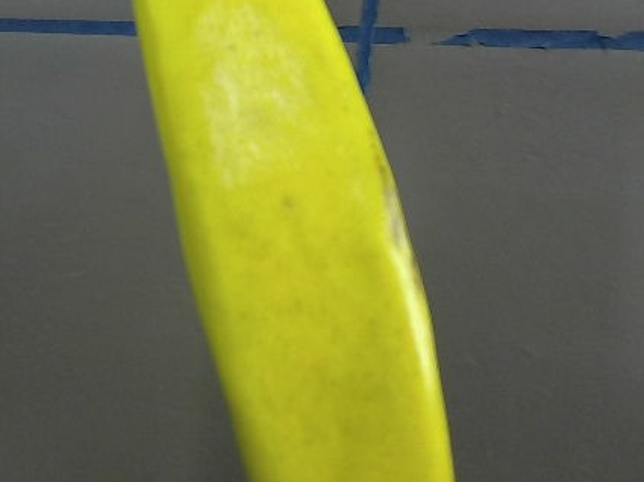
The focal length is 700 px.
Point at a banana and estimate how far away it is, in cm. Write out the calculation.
Position in the image: (300, 261)
Opposite edges: (178, 220), (387, 164)
Span in pixels = √((387 - 178)² + (220 - 164)²) = 216 px
True span ≈ 4.1 cm
Distance from the camera = focal length · true span / span in pixels = 700 · 4.1 / 216 = 13.3 cm
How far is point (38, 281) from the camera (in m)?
0.482
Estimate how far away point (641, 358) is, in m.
0.344
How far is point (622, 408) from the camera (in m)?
0.345
